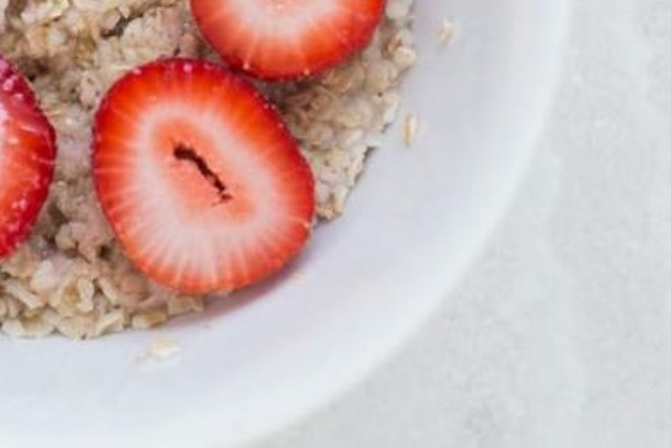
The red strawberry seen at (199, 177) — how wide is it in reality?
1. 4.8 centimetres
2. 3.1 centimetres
2.
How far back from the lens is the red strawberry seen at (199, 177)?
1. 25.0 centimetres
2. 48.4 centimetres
2.
